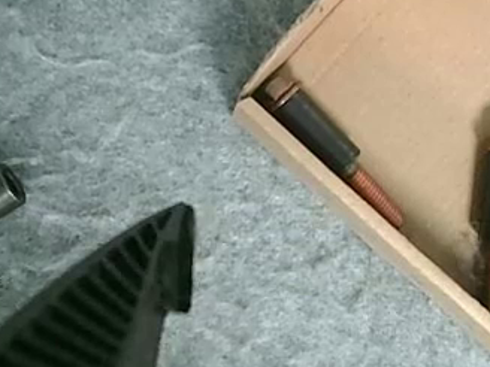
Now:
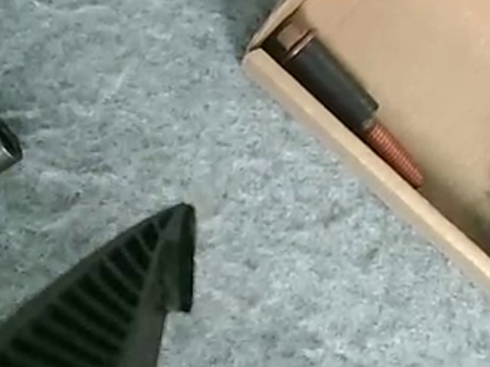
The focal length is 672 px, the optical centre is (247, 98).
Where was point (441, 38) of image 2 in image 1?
[417, 89]
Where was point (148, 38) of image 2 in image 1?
[145, 89]
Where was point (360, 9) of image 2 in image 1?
[342, 63]
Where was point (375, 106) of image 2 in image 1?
[357, 152]
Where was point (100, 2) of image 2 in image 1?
[102, 57]
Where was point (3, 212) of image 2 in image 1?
[6, 254]
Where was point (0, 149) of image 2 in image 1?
[6, 192]
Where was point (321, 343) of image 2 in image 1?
out of view
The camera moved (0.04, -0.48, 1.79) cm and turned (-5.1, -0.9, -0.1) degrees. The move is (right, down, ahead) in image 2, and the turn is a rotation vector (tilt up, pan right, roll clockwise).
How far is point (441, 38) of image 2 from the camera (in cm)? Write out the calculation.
Match in image 1: (417, 89)
Lens distortion: small
With the camera's turn undone = (417, 89) rotated by (5.1, 0.9, 0.1) degrees = (429, 29)
Parallax in x = 429 − 441 = -12 px
Pixels from centre = 429 − 247 = 182 px
Depth = (focal length × move right − pixels from centre × move ahead) ÷ parallax = (672 × 0.04 − 182 × 1.79) ÷ (-12) = (26.88 − 325.78) ÷ (-12) = -298.9 ÷ (-12) = 24.9 cm
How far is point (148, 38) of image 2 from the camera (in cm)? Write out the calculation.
Match in image 1: (145, 89)
Lens distortion: small
With the camera's turn undone = (145, 89) rotated by (5.1, 0.9, 0.1) degrees = (155, 29)
Parallax in y = 29 − 38 = -9 px, too small to triangulate
Estimated depth ≈ 24.4 cm
